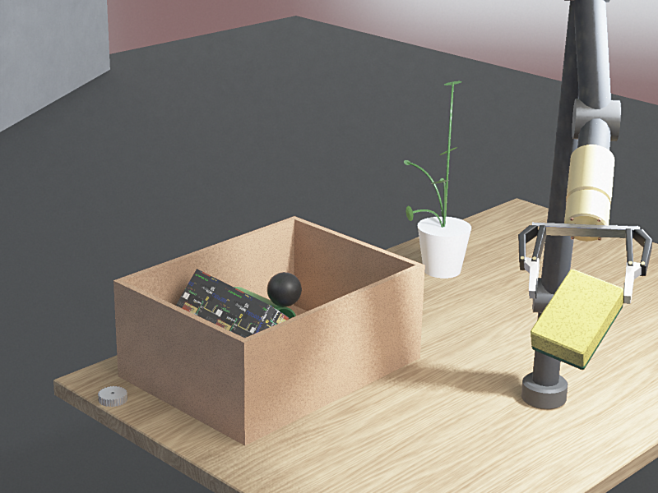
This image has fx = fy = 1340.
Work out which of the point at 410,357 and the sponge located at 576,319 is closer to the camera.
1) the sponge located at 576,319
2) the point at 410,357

1) the sponge located at 576,319

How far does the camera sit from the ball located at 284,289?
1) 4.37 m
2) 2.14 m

2) 2.14 m

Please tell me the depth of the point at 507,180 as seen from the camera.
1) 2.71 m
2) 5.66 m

2) 5.66 m

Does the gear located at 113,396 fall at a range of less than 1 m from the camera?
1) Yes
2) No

2) No

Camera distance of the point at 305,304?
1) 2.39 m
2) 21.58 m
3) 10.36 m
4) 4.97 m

1) 2.39 m

